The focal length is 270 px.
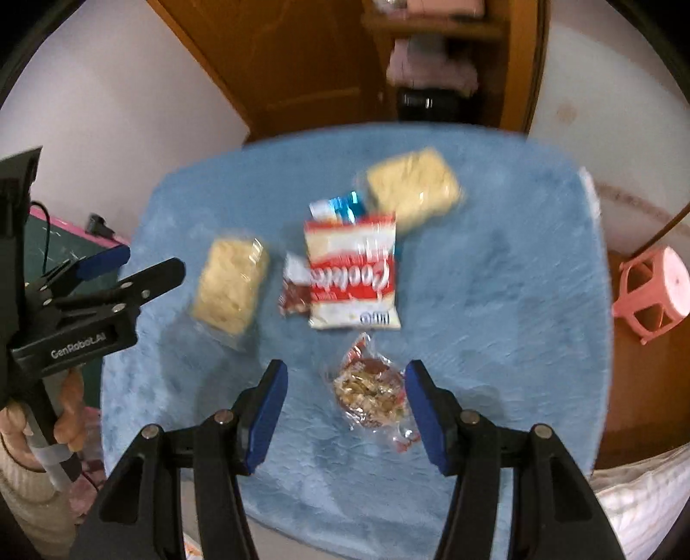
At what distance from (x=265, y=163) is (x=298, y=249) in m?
0.143

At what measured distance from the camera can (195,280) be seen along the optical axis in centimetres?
26.6

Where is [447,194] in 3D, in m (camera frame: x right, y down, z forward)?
(0.080, -0.080, 0.185)

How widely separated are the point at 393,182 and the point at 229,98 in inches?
57.73

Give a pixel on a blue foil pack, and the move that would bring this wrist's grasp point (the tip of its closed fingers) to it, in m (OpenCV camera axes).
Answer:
(339,207), offset (-0.007, -0.109, 0.079)

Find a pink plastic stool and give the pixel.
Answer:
(653, 293)

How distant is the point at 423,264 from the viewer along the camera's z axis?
0.200 metres

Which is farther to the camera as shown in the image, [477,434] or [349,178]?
[349,178]

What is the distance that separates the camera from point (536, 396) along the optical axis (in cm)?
14.7

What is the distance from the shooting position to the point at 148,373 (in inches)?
10.07

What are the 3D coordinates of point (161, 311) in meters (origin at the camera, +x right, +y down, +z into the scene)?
(-0.232, 0.020, 0.273)

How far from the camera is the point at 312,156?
0.267 m

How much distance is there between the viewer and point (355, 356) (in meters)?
0.192

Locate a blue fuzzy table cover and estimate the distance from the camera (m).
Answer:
[496, 267], 0.182 m

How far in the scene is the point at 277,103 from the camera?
1.099m

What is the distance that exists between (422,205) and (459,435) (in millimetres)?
165

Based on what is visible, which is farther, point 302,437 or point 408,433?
point 302,437

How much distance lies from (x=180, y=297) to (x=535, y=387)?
36.2 cm

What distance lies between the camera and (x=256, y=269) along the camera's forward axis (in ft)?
0.718

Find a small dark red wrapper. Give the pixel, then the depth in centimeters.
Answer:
[296, 291], 21.1 centimeters
